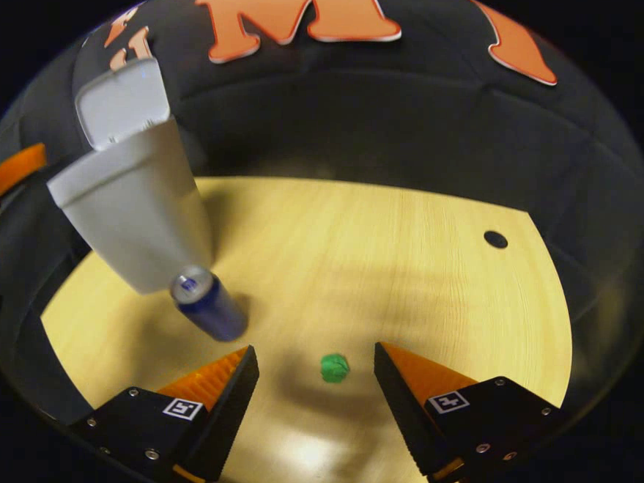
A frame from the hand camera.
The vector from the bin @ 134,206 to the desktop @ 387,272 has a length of 0.32 m.
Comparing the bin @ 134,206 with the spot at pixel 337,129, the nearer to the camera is the bin @ 134,206.
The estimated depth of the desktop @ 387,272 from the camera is 0.29 m.
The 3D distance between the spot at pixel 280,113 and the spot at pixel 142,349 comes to 0.50 m.
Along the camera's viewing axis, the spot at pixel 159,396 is 0.06 m out.
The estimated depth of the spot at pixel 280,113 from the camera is 0.38 m.
